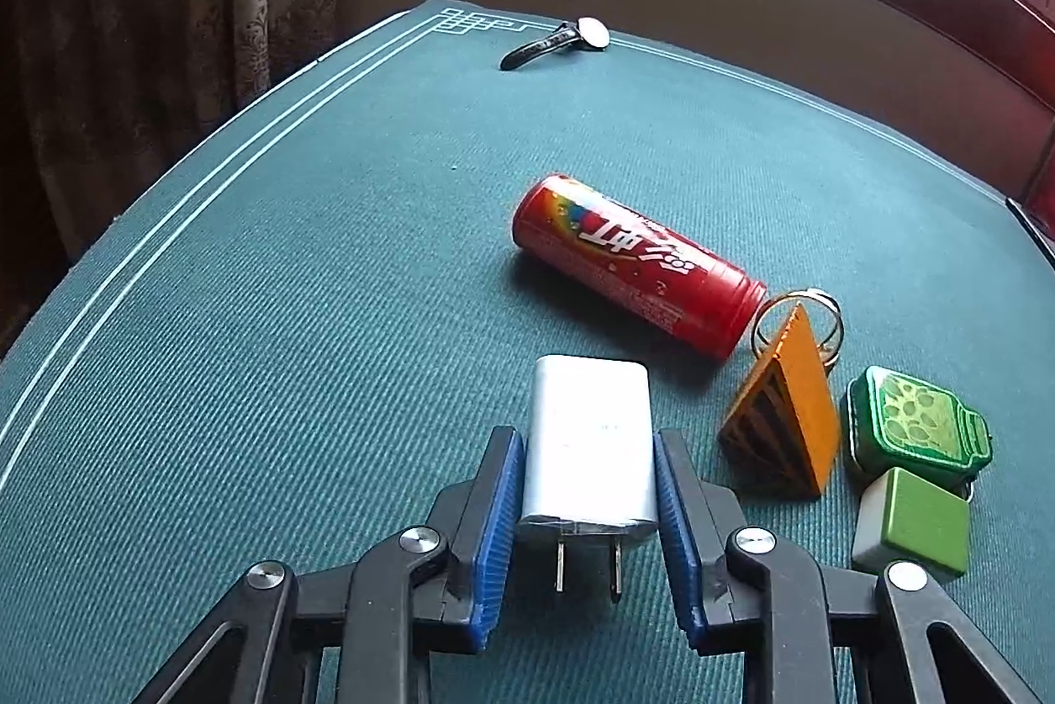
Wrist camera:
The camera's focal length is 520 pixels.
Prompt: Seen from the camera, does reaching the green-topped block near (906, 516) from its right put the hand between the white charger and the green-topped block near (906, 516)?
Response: No.

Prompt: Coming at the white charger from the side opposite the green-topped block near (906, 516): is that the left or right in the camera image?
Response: Left.

